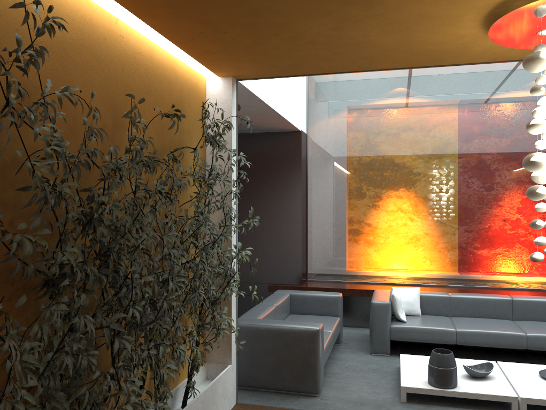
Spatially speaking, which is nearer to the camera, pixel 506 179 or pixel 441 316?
pixel 441 316

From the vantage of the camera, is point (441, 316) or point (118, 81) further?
point (441, 316)

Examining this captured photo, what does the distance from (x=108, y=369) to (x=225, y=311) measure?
1285mm

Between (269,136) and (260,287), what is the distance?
2.40m

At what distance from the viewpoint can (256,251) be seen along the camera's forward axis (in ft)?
24.7

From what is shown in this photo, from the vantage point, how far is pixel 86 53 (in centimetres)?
267

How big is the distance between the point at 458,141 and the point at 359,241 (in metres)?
2.16

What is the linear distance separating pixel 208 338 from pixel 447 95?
17.3 feet

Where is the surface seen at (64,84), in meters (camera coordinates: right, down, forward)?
(-1.09, -0.63, 2.49)

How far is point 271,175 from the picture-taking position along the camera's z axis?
24.5 feet

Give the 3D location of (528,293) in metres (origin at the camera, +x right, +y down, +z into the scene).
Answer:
(3.63, 1.25, 6.74)

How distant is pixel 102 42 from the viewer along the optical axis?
111 inches

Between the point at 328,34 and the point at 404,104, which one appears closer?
the point at 328,34

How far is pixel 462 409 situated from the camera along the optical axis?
14.0ft

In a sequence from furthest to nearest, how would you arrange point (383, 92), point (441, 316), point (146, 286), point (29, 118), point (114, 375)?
1. point (383, 92)
2. point (441, 316)
3. point (114, 375)
4. point (146, 286)
5. point (29, 118)

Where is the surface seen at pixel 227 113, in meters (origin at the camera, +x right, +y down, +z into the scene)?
(-0.42, -0.82, 4.29)

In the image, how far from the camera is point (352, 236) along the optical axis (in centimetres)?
764

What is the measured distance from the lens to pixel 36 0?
192cm

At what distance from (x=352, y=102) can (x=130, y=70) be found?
511cm

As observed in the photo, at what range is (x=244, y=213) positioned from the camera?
24.9 ft

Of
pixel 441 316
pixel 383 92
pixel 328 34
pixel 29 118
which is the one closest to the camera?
pixel 29 118

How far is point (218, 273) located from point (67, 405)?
175 cm

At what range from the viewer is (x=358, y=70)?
4.11 metres
